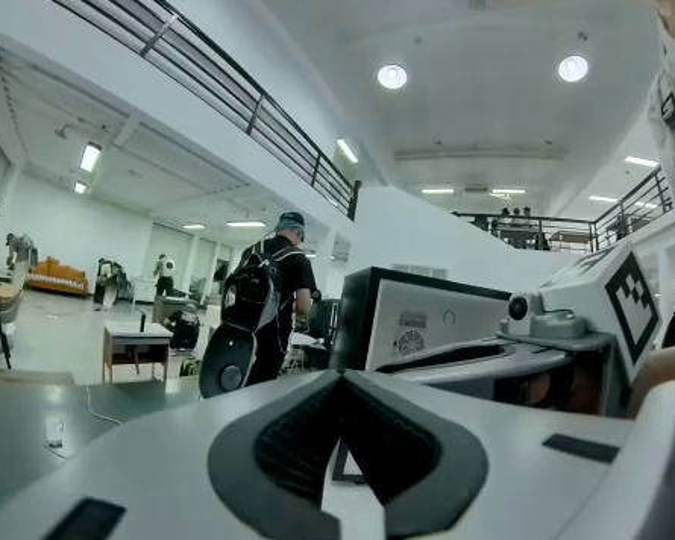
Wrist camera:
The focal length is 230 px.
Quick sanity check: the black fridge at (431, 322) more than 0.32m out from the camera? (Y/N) Y
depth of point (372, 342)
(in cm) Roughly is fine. 43cm from the camera.
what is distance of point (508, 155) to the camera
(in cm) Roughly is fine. About 433cm.
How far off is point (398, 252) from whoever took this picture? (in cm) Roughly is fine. Close to 423cm.
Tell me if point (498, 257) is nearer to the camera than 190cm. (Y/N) N
